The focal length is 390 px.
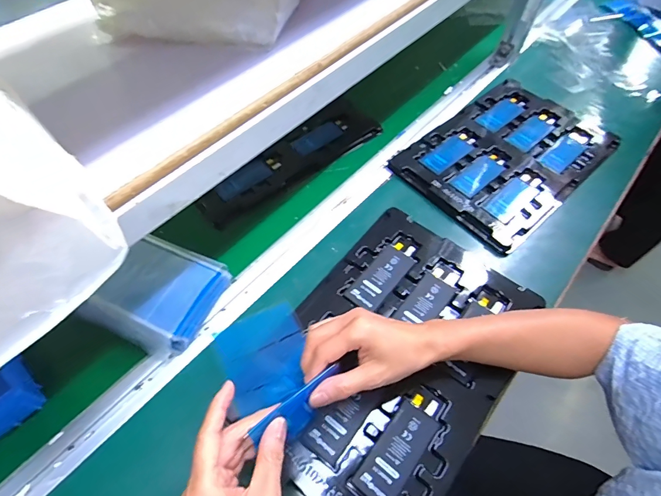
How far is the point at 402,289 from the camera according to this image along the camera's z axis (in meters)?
0.479

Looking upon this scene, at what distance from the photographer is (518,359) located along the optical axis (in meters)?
0.389

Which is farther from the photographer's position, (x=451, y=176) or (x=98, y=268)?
(x=451, y=176)

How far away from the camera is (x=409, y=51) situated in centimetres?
74.6

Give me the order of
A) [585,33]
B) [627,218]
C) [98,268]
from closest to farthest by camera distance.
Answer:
[98,268] → [585,33] → [627,218]

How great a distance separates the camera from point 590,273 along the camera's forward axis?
4.400 ft

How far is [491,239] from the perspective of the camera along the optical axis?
549 millimetres

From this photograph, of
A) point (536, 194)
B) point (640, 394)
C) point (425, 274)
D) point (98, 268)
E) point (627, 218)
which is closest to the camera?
point (98, 268)

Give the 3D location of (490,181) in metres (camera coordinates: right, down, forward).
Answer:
(0.247, -0.103, 0.603)

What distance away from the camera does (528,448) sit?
22.49 inches

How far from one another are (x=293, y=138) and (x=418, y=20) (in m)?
0.269

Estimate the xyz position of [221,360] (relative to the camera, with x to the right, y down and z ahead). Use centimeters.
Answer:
(-11.8, 12.2, 42.4)

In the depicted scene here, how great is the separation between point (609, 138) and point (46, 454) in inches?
35.68

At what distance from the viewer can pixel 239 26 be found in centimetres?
38.9

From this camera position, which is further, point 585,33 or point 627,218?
point 627,218

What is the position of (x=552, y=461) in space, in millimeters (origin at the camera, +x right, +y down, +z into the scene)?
(311, 299, 547)

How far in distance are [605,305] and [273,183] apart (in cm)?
134.8

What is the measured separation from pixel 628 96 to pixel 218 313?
2.825ft

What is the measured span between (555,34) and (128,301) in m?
0.931

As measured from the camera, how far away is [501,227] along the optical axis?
1.848 feet

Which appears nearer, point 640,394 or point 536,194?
point 640,394

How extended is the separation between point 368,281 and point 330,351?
6.02 inches

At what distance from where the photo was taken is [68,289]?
10.30 inches
